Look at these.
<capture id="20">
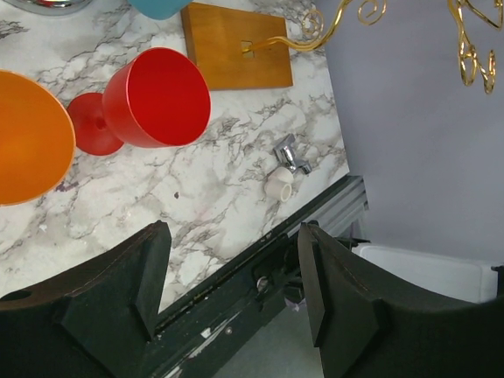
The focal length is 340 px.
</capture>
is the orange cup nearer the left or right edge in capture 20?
left
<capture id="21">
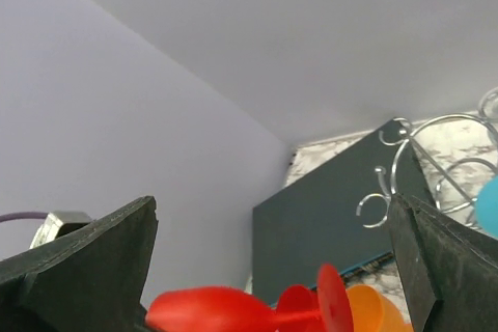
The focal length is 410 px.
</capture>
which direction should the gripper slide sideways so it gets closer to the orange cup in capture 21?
right
